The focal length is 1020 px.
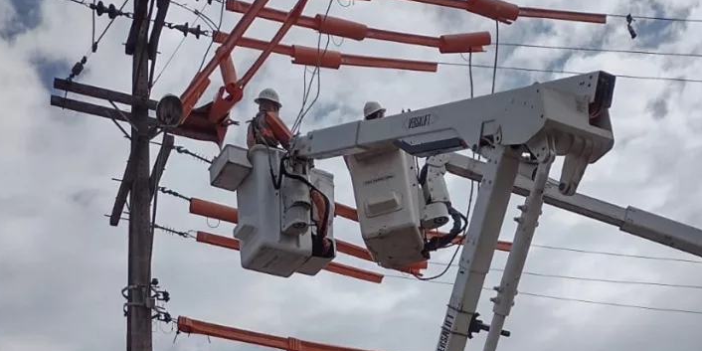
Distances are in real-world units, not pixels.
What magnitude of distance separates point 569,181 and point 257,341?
5.07 metres

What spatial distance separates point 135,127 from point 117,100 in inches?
12.9

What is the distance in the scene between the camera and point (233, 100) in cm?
992

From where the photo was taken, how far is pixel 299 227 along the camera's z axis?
7.69 m

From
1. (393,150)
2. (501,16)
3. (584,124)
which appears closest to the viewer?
(584,124)

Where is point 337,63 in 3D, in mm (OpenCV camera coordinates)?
(-135, -1135, 10290)

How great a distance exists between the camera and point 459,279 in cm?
597

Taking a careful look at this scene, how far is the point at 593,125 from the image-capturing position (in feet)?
19.7

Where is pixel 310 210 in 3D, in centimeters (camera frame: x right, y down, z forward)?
(-31, 27, 782)

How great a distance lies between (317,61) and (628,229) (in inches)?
135

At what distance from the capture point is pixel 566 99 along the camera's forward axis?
19.6ft

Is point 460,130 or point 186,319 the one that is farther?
point 186,319

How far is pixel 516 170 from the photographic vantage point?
6.13 m

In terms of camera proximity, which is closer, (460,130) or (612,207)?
(460,130)

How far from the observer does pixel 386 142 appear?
24.1 ft

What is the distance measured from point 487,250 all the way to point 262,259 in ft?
7.69

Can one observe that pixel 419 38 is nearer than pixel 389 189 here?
No

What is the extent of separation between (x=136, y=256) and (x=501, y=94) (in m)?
4.46

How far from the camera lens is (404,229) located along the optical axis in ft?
25.5

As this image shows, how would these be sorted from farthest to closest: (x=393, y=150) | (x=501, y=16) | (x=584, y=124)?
(x=501, y=16), (x=393, y=150), (x=584, y=124)

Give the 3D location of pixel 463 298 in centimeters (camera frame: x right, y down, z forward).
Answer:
(66, 72, 595)

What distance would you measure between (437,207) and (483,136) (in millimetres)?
1896

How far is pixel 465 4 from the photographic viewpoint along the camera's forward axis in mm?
9250
